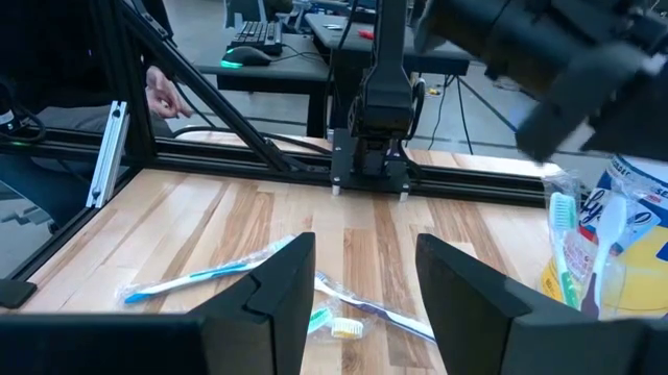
TCP to the white toothbrush at (611, 225) along tool axis ... 104 mm
TCP lateral offset to the white toothbrush at (611, 225) ... 173 mm right
